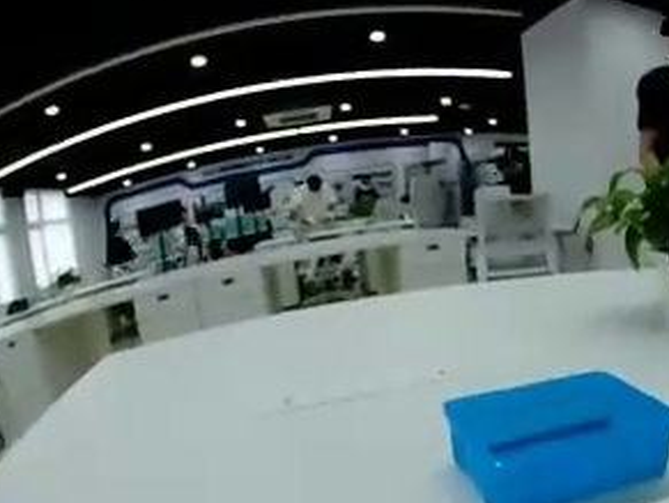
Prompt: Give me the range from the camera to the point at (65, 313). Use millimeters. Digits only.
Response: 2820

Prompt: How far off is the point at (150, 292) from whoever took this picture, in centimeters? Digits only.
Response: 268.3

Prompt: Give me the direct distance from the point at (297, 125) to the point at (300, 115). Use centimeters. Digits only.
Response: 10.7

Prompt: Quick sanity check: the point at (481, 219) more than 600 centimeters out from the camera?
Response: no

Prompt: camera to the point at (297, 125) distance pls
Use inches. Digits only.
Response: 212.1

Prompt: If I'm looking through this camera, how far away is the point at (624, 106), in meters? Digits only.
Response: 2.495

